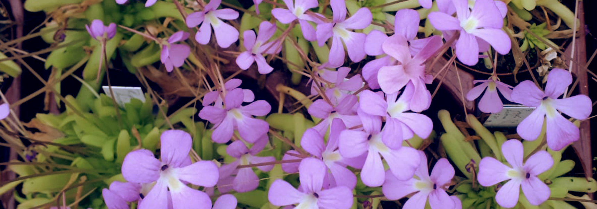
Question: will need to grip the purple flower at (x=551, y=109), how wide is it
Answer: 2.4 centimetres.

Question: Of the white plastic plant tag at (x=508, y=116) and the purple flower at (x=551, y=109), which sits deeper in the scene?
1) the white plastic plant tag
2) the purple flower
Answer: 1)

